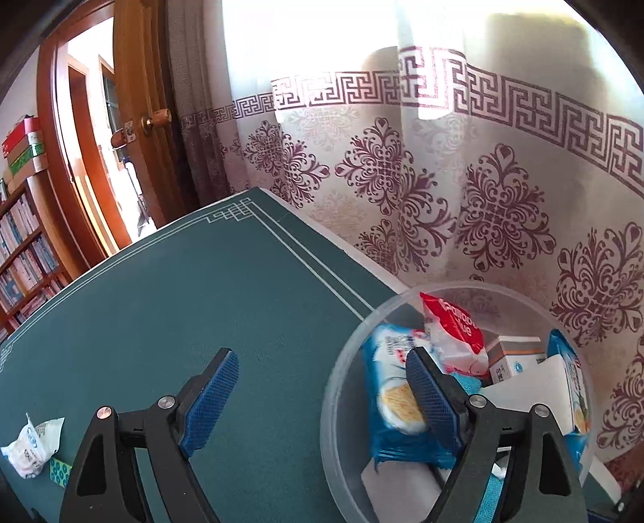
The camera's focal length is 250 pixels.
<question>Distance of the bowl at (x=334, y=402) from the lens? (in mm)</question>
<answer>Maybe 131 mm.</answer>
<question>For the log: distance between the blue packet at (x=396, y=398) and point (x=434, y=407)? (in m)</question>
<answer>Approximately 0.025 m.</answer>
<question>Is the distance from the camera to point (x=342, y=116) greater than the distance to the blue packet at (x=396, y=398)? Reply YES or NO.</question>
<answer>YES</answer>
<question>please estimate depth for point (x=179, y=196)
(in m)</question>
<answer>Around 0.691 m.</answer>
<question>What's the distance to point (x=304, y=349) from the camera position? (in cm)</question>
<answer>It's roughly 19.6 cm from the lens.</answer>
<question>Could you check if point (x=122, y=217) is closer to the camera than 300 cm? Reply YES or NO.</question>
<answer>YES</answer>
